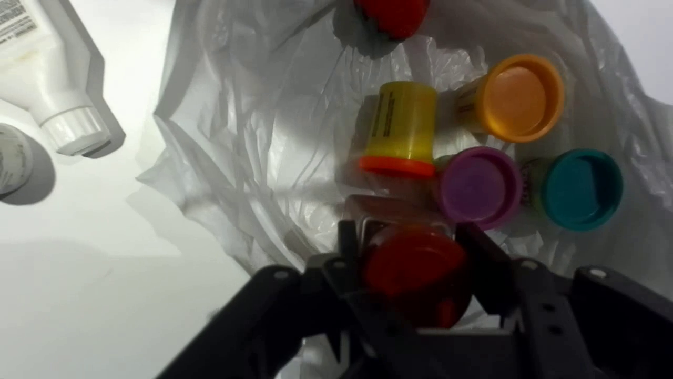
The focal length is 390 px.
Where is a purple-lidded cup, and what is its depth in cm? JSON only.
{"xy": [479, 187], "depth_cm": 23.7}
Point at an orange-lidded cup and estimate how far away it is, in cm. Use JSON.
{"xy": [520, 100], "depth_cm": 23.3}
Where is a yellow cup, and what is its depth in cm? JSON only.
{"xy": [403, 120], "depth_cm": 23.9}
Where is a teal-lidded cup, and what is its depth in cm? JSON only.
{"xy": [580, 190], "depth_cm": 24.7}
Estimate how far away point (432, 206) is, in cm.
27.2
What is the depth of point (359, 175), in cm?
27.7
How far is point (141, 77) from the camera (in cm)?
25.6
